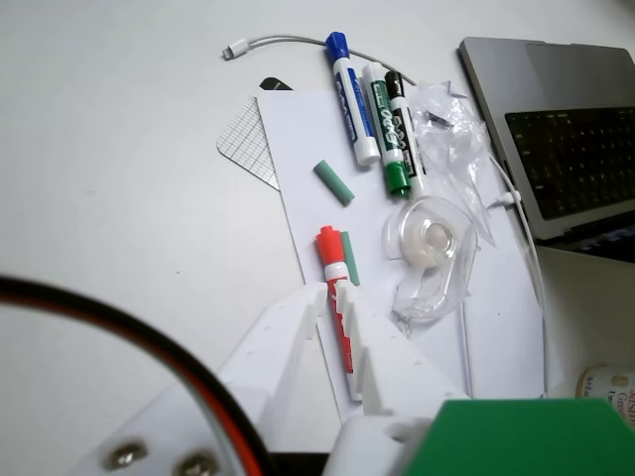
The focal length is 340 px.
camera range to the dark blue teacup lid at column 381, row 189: not in this picture
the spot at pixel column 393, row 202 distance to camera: 29.2 centimetres
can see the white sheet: true
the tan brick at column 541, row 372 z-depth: no tan brick visible
